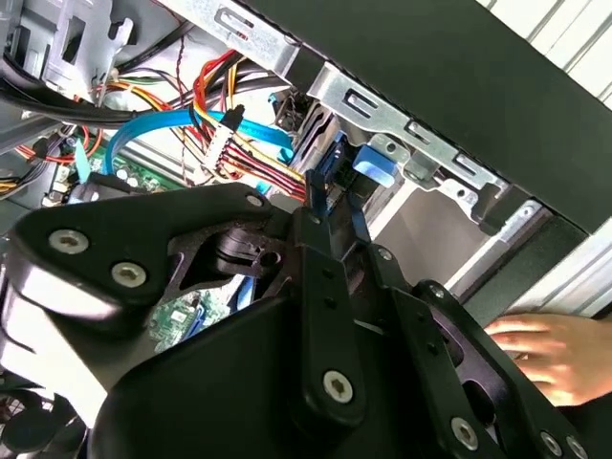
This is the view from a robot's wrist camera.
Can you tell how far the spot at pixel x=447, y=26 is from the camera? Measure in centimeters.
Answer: It's about 11 centimeters away.
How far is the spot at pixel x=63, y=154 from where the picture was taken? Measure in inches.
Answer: Maybe 11 inches.
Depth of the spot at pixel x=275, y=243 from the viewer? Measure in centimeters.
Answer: It's 11 centimeters away.
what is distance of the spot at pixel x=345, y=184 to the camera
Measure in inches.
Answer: It's about 6 inches away.
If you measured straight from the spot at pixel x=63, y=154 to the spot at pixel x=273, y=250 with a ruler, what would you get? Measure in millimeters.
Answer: About 252 millimeters apart.
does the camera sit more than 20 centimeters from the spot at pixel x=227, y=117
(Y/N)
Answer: N
